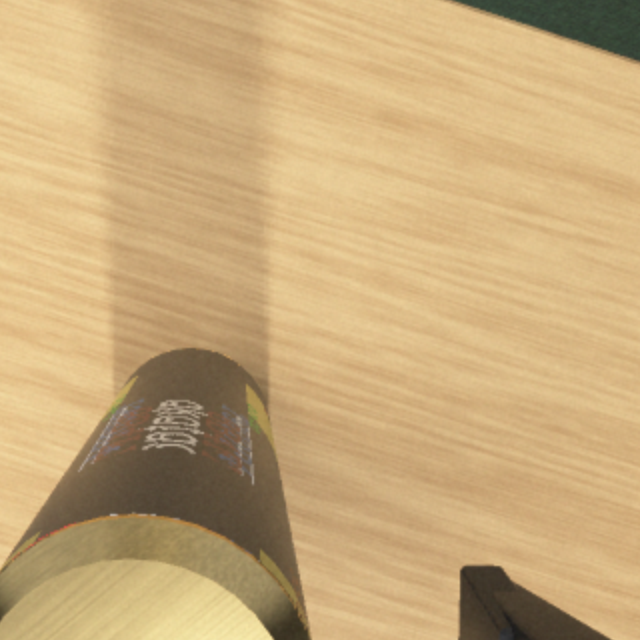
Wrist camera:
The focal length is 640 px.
Tell me how to nudge the arm so it's aiming right at the surface at (x=373, y=7).

right by 2.0in, up by 5.2in

How far is the surface at (x=587, y=113) from the end effector fingertips?

approximately 8.0in

How deep is the surface at (x=37, y=79) relative to the fingertips, in the gripper's pointing direction?

approximately 4.9in

